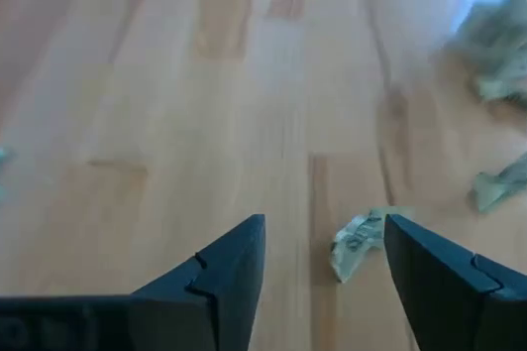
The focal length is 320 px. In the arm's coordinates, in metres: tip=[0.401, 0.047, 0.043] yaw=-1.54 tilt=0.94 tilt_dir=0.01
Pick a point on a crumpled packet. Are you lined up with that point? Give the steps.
Crumpled packet: pixel (356, 241)
Spot straight below the gripper: (321, 277)
Error right in the picture ≈ 0.018 m
Error up in the picture ≈ 0.016 m
Picture right, in the arm's axes = (cos(yaw), sin(yaw)) = (cos(-1.54), sin(-1.54)) = (0.031, -1.000)
Picture up, in the arm's axes = (-sin(yaw), cos(yaw)) = (1.000, 0.031)
Move = error right · picture right + error up · picture up = 0.018 · (0.031, -1.000) + 0.016 · (1.000, 0.031) = (0.017, -0.018) m
Goal = tip + move = (0.401, 0.047) + (0.017, -0.018) = (0.418, 0.029) m
Length of the move = √(0.017² + (-0.018)²) = 0.025 m
Lined up (within 0.02 m)? 0.025 ≥ 0.02, so no
